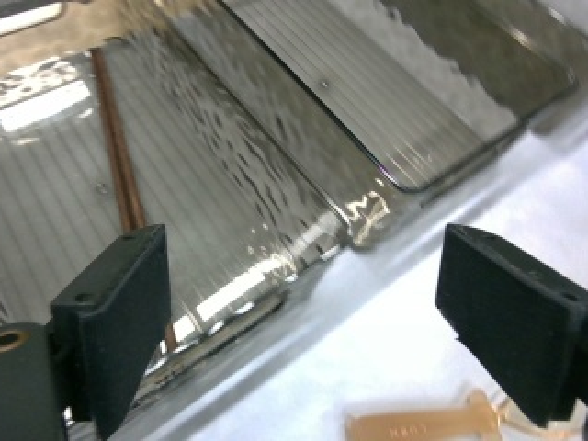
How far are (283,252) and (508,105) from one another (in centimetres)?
18.9

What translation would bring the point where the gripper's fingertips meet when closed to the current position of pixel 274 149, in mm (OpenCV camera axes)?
(-13, -42, 81)

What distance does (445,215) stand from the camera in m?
0.28

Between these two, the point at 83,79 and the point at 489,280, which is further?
the point at 83,79

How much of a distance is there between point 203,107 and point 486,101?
0.669ft

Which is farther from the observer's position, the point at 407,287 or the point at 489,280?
the point at 407,287

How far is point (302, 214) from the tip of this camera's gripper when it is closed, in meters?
0.09

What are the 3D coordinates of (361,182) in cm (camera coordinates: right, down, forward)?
(3.5, -2.0, 21.0)

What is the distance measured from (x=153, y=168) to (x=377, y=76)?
19.6cm

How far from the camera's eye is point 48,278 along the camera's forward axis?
8.48 inches

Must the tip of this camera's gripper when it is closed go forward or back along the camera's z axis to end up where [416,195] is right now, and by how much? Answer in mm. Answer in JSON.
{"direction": "forward", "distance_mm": 77}

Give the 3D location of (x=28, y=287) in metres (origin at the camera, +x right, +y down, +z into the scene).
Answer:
(-0.147, 0.037, 0.212)

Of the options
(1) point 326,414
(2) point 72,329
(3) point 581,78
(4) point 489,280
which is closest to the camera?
(2) point 72,329

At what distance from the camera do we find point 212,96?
0.22 m

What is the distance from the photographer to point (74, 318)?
62 millimetres

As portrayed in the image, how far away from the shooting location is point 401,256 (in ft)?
0.85

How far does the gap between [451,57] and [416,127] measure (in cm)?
5.6

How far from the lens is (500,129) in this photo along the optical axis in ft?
0.98

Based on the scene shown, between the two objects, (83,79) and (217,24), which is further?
(83,79)

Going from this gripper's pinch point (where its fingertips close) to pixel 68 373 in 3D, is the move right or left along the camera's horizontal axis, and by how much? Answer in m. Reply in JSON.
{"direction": "left", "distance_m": 0.041}

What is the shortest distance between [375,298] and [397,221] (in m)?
0.05

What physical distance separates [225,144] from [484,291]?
18.7 centimetres

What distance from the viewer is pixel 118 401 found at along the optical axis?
0.07 meters

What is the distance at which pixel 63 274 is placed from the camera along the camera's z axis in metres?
0.22

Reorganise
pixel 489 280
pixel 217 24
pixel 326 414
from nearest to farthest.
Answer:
pixel 489 280 < pixel 326 414 < pixel 217 24

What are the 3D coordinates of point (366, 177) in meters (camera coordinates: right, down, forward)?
(0.036, -0.022, 0.203)

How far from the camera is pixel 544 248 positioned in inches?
10.90
